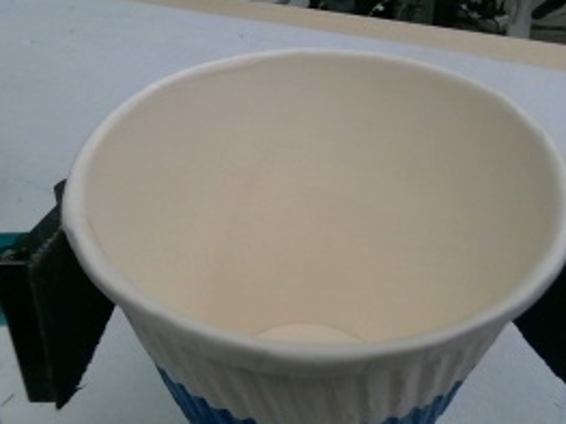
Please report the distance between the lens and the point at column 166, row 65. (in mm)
307 millimeters
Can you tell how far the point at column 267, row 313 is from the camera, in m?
0.126 meters
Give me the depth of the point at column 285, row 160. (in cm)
10.8 centimeters
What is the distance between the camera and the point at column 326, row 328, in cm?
12.9 centimeters
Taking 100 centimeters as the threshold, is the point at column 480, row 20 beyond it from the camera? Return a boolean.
true
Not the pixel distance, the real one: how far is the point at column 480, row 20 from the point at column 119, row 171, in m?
1.943 meters
